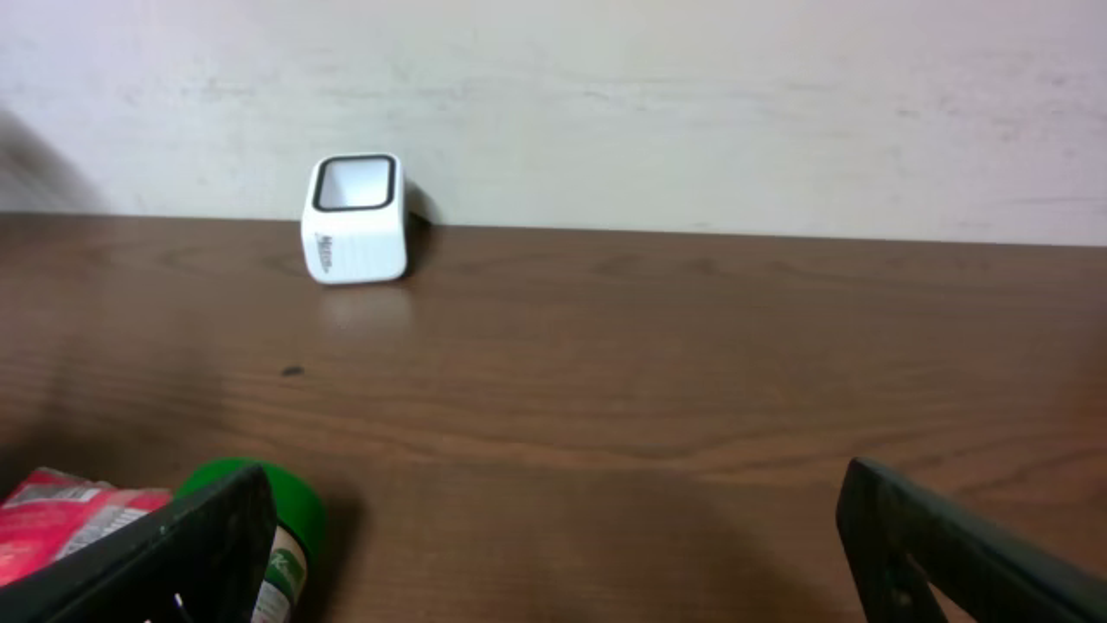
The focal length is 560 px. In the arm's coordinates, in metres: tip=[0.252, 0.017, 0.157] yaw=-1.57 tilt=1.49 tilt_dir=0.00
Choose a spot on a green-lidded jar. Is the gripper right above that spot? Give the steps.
Green-lidded jar: pixel (301, 516)
Going straight down, the gripper lands: below the image
Error right in the image ≈ -0.113 m
Error up in the image ≈ 0.105 m
Image right, in the arm's axes = (cos(yaw), sin(yaw)) = (cos(-1.57), sin(-1.57)) = (0.001, -1.000)
Image up, in the arm's axes = (-sin(yaw), cos(yaw)) = (1.000, 0.001)
Move = error right · image right + error up · image up = -0.113 · (0.001, -1.000) + 0.105 · (1.000, 0.001) = (0.105, 0.113) m
Target = tip + move = (0.252, 0.017) + (0.105, 0.113) = (0.357, 0.130) m
Length of the move = √(0.105² + 0.113²) = 0.154 m
Lined up (within 0.02 m)? 0.154 ≥ 0.02, so no
